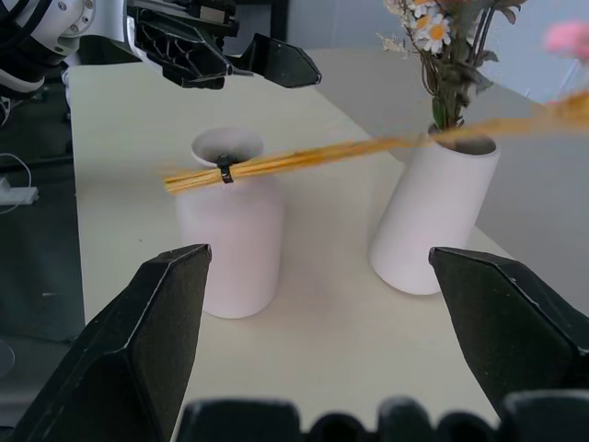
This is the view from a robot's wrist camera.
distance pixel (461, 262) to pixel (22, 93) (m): 0.359
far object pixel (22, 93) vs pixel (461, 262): pixel (22, 93)
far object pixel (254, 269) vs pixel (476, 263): pixel (254, 269)
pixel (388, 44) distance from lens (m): 0.266
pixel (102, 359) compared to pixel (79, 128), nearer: pixel (102, 359)
